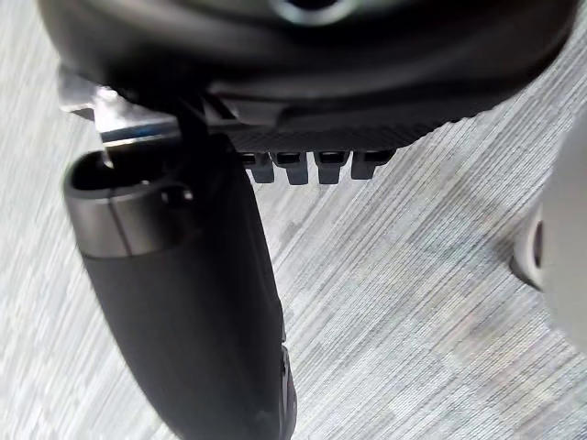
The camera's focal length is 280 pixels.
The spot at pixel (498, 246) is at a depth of 47.6 cm.
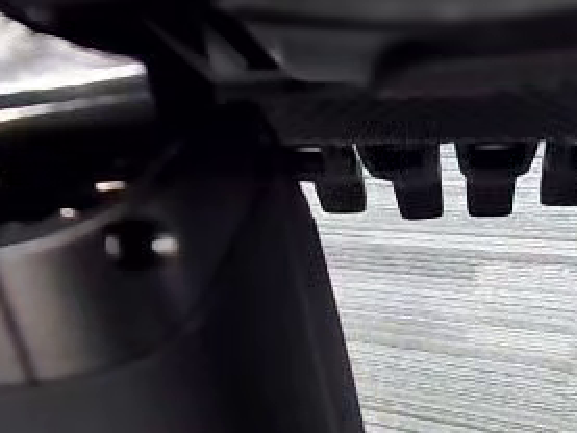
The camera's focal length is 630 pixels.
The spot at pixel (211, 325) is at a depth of 4.9 cm.
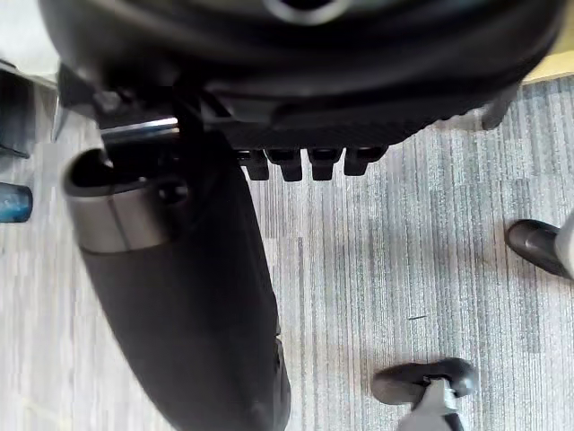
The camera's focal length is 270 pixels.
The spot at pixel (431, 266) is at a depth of 51.8 cm.
